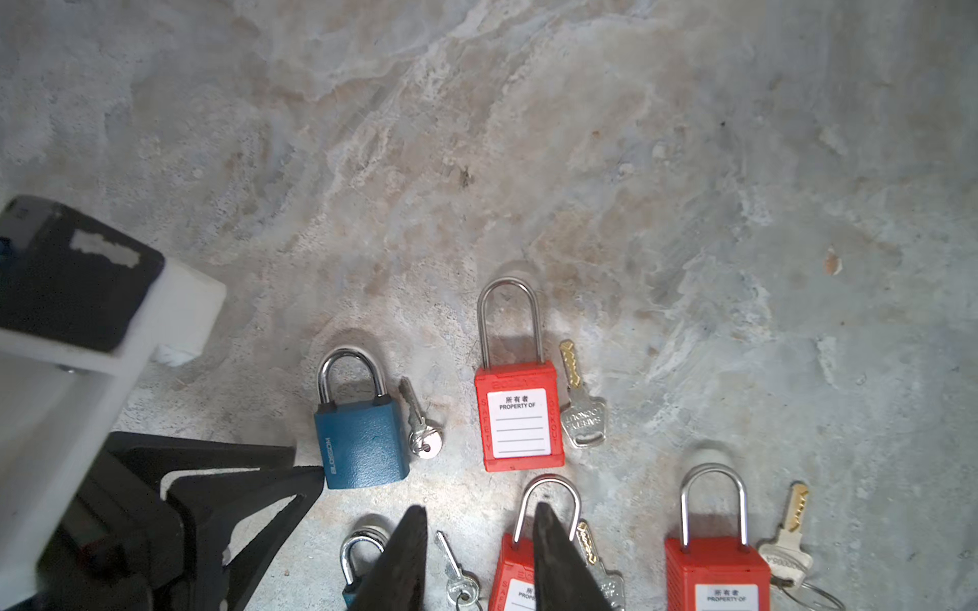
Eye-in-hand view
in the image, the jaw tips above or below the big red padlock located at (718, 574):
above
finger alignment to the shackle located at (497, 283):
1.4 cm right, then 3.1 cm up
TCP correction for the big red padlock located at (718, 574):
11.7 cm right, then 7.9 cm down
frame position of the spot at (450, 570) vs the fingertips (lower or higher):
lower
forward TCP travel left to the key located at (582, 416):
7.7 cm
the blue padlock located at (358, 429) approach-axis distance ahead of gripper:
7.5 cm
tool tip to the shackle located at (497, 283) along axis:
9.5 cm
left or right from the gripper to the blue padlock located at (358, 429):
left
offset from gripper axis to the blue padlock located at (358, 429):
5.6 cm left, then 3.5 cm down
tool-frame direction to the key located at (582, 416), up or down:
down
